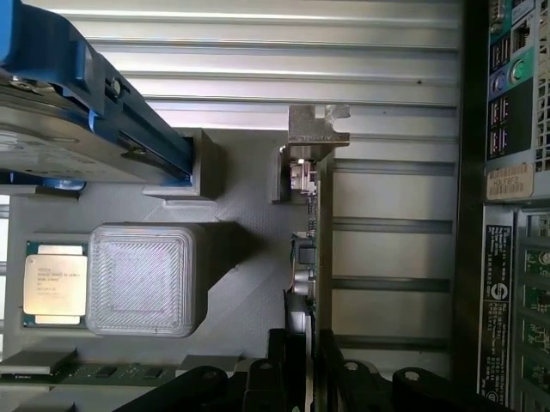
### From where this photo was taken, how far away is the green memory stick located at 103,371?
Somewhere near 209 millimeters.

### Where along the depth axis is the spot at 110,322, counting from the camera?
Somewhere near 83 millimeters.

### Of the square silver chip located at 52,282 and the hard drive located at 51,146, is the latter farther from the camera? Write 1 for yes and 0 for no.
0

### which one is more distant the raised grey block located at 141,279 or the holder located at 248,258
Looks like the holder.

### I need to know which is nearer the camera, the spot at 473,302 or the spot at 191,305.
That's the spot at 191,305.

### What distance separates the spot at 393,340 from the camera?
Roughly 225 millimeters from the viewpoint.

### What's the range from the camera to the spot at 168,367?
About 218 millimeters.

